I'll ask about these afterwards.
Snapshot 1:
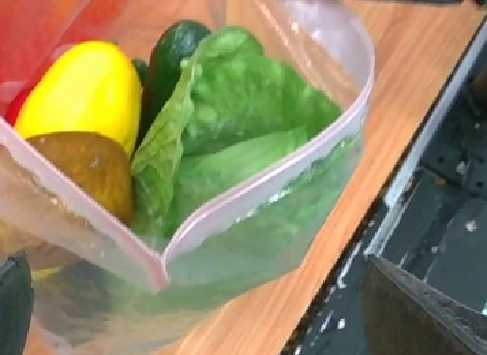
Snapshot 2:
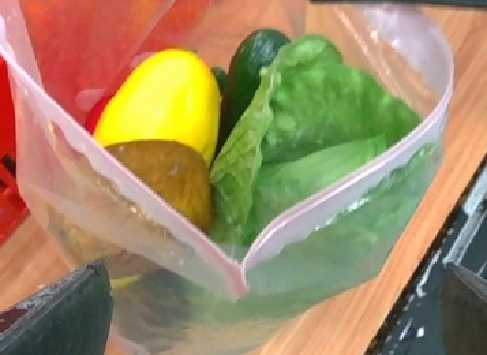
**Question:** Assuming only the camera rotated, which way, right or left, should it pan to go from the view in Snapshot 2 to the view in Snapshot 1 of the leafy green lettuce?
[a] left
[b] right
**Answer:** [b] right

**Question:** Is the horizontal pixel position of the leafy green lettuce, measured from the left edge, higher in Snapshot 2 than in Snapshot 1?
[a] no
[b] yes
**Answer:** [b] yes

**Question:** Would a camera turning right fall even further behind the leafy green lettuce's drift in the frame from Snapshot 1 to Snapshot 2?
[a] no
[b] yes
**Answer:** [a] no

